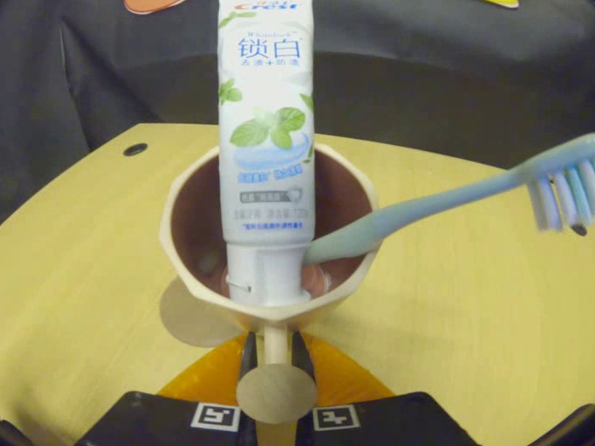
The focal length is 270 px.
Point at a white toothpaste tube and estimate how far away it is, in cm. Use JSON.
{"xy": [264, 21], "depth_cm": 7.6}
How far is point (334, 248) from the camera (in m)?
0.088
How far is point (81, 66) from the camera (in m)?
0.454
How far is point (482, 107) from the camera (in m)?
0.308
